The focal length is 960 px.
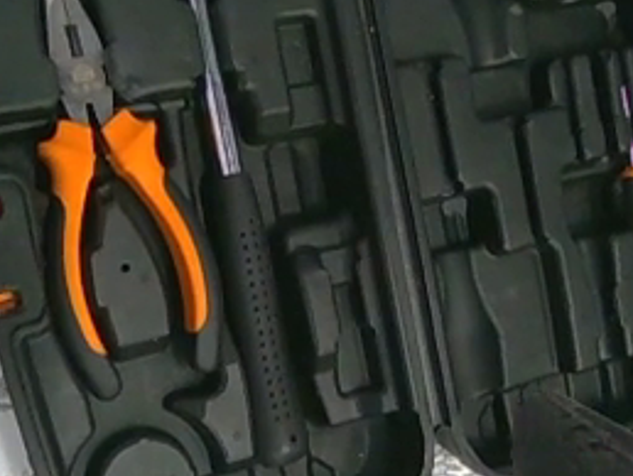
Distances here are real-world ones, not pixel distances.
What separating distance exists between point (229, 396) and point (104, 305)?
5.5 cm

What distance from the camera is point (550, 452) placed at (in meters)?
0.133

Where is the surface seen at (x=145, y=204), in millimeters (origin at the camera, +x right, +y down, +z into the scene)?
(-59, -11, 324)

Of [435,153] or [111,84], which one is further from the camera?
[435,153]

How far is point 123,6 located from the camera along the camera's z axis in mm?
315

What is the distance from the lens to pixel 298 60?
0.348m

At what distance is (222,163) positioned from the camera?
335mm

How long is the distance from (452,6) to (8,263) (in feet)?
0.667

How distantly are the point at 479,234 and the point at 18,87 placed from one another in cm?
18.9

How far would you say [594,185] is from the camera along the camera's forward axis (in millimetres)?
413

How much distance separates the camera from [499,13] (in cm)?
39.6

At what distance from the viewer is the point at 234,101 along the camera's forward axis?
340mm

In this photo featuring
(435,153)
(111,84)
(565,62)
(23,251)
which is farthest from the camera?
(565,62)

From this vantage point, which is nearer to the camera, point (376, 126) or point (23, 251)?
point (23, 251)

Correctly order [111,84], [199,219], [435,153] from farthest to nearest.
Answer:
[435,153] > [199,219] > [111,84]

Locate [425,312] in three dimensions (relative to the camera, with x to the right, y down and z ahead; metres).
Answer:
(0.040, 0.028, 0.360)

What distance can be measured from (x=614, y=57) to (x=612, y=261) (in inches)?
3.32

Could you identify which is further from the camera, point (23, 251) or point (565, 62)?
point (565, 62)

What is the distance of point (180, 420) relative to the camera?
335 millimetres

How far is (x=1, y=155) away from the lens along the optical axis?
0.970 ft

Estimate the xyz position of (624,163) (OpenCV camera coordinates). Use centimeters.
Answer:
(13.0, -3.1, 41.6)

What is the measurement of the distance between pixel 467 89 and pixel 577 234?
8.2 centimetres

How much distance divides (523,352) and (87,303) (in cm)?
18.3
